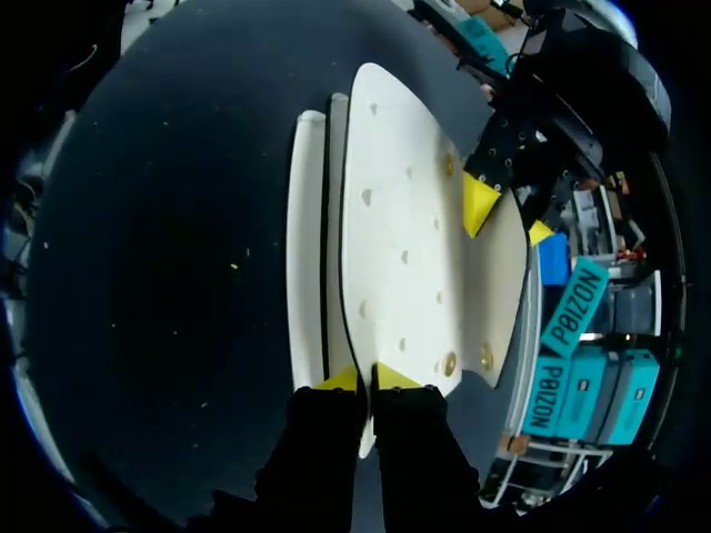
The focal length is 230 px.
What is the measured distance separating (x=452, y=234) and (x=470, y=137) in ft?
0.90

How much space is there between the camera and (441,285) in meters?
0.15

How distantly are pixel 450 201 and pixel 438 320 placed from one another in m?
0.09

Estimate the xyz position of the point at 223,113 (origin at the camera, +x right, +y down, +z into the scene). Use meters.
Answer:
(-0.085, -0.096, 0.095)

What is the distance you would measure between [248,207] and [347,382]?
9.9 cm

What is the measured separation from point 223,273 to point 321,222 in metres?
0.06

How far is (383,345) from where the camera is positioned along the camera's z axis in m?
0.11

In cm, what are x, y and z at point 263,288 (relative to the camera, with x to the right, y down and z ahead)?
(-5.4, 0.6, 11.4)

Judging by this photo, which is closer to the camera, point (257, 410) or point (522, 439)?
point (257, 410)

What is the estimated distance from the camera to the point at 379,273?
4.27 inches

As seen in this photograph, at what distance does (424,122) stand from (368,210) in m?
0.10

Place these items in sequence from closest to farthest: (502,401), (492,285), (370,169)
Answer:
1. (370,169)
2. (492,285)
3. (502,401)

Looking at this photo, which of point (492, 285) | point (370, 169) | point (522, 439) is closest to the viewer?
point (370, 169)

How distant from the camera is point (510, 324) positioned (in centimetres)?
12.7

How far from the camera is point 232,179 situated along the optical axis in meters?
0.10

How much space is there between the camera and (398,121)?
116mm

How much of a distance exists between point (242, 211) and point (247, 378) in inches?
3.44

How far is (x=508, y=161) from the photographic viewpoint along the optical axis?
0.386 ft

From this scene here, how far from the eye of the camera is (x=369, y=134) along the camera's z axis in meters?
0.10

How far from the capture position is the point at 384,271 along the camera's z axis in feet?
0.36

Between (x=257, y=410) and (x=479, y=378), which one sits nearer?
(x=257, y=410)

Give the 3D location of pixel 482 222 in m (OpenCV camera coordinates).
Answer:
(0.078, -0.036, 0.144)

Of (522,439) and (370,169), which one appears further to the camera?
(522,439)
